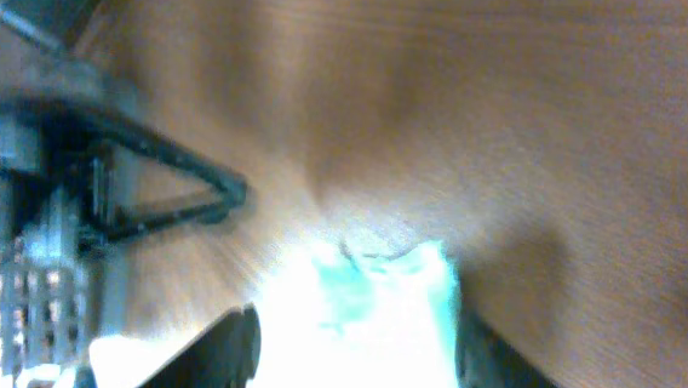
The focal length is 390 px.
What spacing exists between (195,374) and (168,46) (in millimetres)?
382

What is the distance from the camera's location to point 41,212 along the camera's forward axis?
0.519 ft

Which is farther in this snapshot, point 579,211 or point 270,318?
point 270,318

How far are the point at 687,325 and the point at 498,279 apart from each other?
0.045 m

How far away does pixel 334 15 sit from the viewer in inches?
7.33

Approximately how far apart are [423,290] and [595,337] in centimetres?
5.5

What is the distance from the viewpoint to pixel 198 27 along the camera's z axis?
320 millimetres

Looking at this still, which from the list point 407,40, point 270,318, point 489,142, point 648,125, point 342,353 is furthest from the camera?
point 270,318

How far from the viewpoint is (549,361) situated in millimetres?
110

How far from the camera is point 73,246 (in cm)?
16.3

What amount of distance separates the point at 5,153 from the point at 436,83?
156mm

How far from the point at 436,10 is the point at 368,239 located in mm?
92

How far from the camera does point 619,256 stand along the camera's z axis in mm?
98

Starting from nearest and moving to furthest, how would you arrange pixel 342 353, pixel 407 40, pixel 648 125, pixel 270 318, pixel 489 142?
pixel 648 125
pixel 489 142
pixel 407 40
pixel 342 353
pixel 270 318

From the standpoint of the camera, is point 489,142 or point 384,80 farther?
point 384,80

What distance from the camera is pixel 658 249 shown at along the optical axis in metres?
0.092

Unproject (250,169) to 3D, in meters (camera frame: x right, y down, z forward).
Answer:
(-0.058, -0.015, 0.244)

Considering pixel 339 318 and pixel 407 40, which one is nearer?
pixel 407 40

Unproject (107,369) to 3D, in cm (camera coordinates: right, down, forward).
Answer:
(-31.9, 23.6, 53.0)

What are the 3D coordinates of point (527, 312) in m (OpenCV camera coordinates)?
(0.054, 0.035, 0.115)

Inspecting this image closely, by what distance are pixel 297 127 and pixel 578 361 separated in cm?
15.6

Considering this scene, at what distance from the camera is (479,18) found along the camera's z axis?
12.9cm

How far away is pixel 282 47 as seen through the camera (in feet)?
0.723
